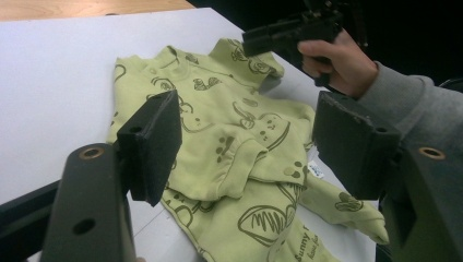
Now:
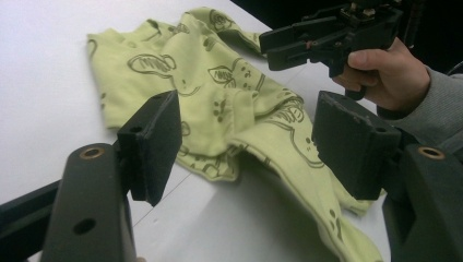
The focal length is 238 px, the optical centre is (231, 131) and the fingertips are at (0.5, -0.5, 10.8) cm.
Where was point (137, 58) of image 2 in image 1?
[155, 84]
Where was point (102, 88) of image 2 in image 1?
[116, 108]
